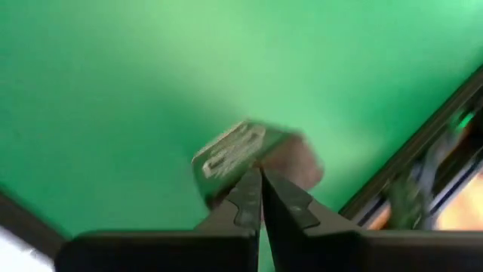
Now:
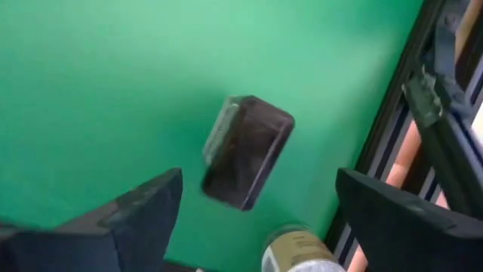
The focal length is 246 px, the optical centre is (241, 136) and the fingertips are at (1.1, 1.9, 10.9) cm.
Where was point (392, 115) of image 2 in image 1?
[373, 197]
